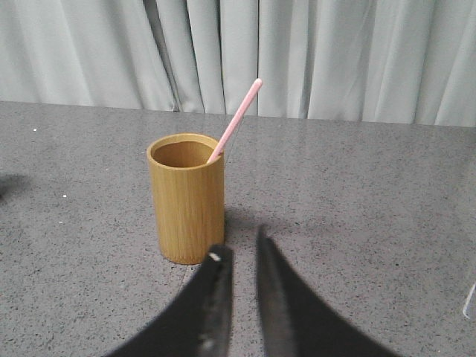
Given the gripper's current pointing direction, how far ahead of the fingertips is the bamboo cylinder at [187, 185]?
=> Approx. 23.8 cm.
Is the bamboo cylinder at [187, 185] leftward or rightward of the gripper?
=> Left.
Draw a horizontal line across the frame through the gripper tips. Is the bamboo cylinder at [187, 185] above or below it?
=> Above.
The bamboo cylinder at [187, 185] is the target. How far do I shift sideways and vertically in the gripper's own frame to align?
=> Left by 5.2 cm, down by 7.2 cm.
